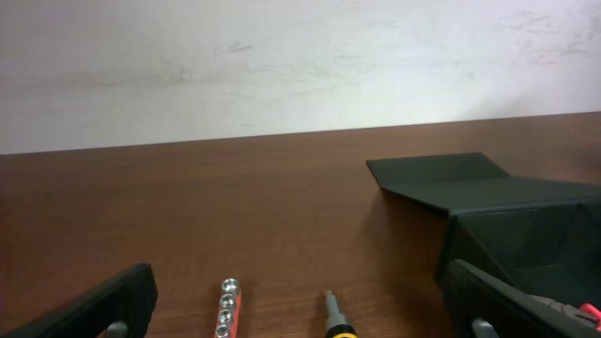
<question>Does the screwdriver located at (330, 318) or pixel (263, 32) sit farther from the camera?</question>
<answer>Pixel (263, 32), it's more distant.</answer>
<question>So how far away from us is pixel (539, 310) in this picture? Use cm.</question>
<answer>I'd estimate 6.2 centimeters.</answer>
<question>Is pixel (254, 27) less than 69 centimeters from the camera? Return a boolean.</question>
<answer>true</answer>
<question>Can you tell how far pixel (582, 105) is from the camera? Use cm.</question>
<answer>That's 69.2 centimeters.</answer>
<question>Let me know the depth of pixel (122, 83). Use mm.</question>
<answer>About 550 millimeters from the camera.</answer>
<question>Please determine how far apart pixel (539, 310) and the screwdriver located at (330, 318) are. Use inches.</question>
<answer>Close to 8.2 inches.</answer>
